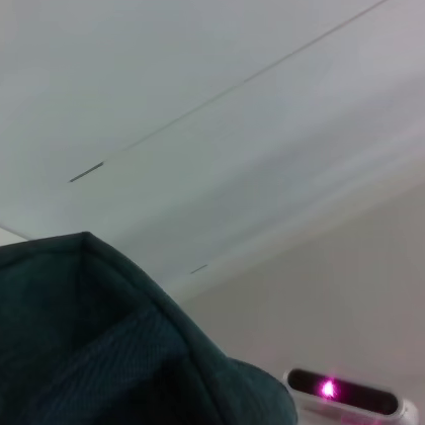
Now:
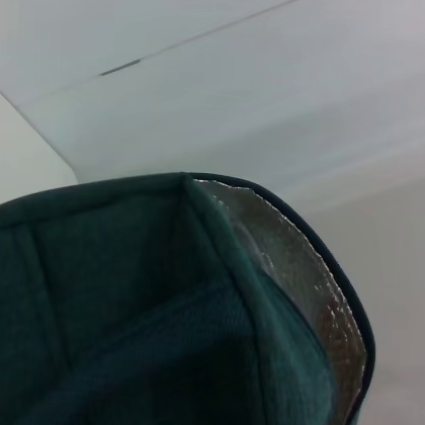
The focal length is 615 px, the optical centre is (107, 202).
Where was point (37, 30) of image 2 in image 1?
out of view
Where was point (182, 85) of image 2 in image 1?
[149, 173]
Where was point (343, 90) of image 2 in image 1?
[308, 141]
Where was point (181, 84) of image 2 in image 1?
[148, 172]
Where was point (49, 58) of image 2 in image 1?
[15, 182]
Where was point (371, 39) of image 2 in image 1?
[320, 99]
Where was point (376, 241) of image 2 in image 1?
[386, 255]
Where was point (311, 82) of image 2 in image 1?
[274, 142]
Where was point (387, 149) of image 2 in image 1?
[372, 173]
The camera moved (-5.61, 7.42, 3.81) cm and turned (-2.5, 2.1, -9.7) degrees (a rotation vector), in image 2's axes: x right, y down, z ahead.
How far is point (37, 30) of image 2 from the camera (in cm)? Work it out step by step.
In image 1: out of view, so can't triangulate
Depth ≈ 55.8 cm
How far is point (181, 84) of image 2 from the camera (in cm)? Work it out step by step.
In image 1: (148, 172)
Lens distortion: small
Corrected for the turn = (148, 172) rotated by (2.5, -2.1, 9.7) degrees = (132, 151)
Shift in y = 151 − 84 = 67 px
Pixels from centre = 151 − 202 = -51 px
Depth = (focal length × move down − pixels from centre × move ahead) ÷ shift = (615 × 7.42 − (-51) × 3.81) ÷ 67 = (4563.3 − (-194.31)) ÷ 67 = 4757.61 ÷ 67 = 71.0 cm
